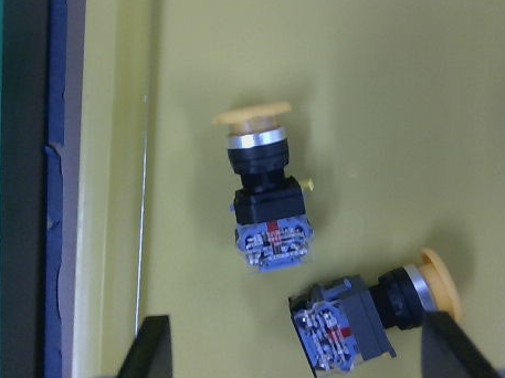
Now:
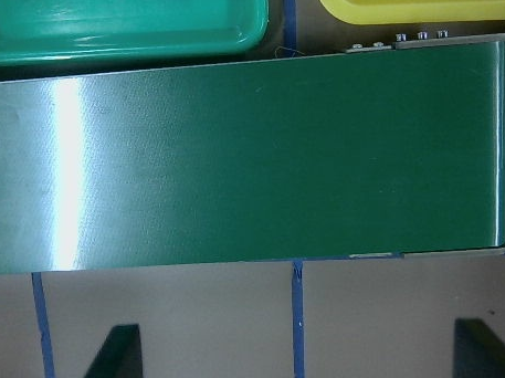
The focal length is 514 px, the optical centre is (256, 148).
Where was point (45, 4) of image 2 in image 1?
out of view
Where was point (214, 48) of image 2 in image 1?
out of view
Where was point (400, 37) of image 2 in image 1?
out of view
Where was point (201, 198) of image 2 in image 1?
out of view
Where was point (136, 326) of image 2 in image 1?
on the gripper
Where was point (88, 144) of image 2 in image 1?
out of view
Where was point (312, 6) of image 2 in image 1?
out of view
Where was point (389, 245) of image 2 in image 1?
out of view
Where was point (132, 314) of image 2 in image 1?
out of view
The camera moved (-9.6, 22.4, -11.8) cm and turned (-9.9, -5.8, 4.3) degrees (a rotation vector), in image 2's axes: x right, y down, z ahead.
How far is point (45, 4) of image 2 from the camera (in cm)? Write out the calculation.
In image 1: out of view, so can't triangulate
Depth ≈ 42.7 cm
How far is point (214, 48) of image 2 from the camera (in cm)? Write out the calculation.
In image 1: out of view, so can't triangulate
Depth ≈ 40.3 cm
